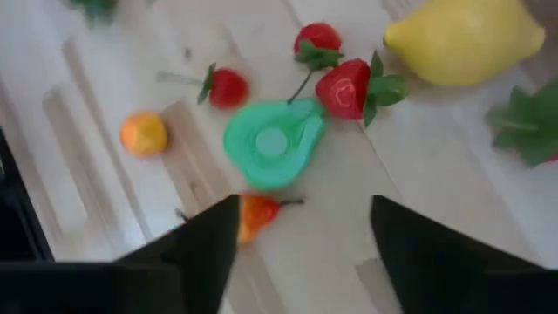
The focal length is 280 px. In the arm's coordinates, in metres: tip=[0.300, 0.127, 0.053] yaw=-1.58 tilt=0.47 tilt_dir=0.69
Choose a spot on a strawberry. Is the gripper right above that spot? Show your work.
Strawberry: at (318, 33)
Going straight down, the gripper lands at: (331, 189)
Offset right in the picture ≈ -0.005 m
Offset up in the picture ≈ 0.087 m
Picture right, in the arm's axes = (cos(yaw), sin(yaw)) = (cos(-1.58), sin(-1.58)) = (-0.009, -1.000)
Picture up, in the arm's axes = (-sin(yaw), cos(yaw)) = (1.000, -0.009)
Move = offset right · picture right + offset up · picture up = -0.005 · (-0.009, -1.000) + 0.087 · (1.000, -0.009) = (0.087, 0.004) m
Goal = tip + move = (0.300, 0.127) + (0.087, 0.004) = (0.387, 0.131) m
Length of the move = √(0.087² + 0.004²) = 0.087 m
Lined up (within 0.02 m)? 0.087 ≥ 0.02, so no
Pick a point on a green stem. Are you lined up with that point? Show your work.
Green stem: at (293, 97)
Going straight down, the gripper lands at: (331, 189)
Offset right in the picture ≈ -0.023 m
Offset up in the picture ≈ 0.056 m
Picture right, in the arm's axes = (cos(yaw), sin(yaw)) = (cos(-1.58), sin(-1.58)) = (-0.009, -1.000)
Picture up, in the arm's axes = (-sin(yaw), cos(yaw)) = (1.000, -0.009)
Move = offset right · picture right + offset up · picture up = -0.023 · (-0.009, -1.000) + 0.056 · (1.000, -0.009) = (0.056, 0.022) m
Goal = tip + move = (0.300, 0.127) + (0.056, 0.022) = (0.356, 0.149) m
Length of the move = √(0.056² + 0.022²) = 0.060 m
Lined up (within 0.02 m)? 0.060 ≥ 0.02, so no
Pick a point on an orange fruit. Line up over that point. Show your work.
Orange fruit: at (144, 136)
Going straight down, the gripper lands at: (331, 189)
Offset right in the picture ≈ -0.117 m
Offset up in the picture ≈ 0.032 m
Picture right, in the arm's axes = (cos(yaw), sin(yaw)) = (cos(-1.58), sin(-1.58)) = (-0.009, -1.000)
Picture up, in the arm's axes = (-sin(yaw), cos(yaw)) = (1.000, -0.009)
Move = offset right · picture right + offset up · picture up = -0.117 · (-0.009, -1.000) + 0.032 · (1.000, -0.009) = (0.033, 0.117) m
Goal = tip + move = (0.300, 0.127) + (0.033, 0.117) = (0.333, 0.244) m
Length of the move = √(0.033² + 0.117²) = 0.122 m
Lined up to begin with (within 0.02 m)? 0.122 ≥ 0.02, so no
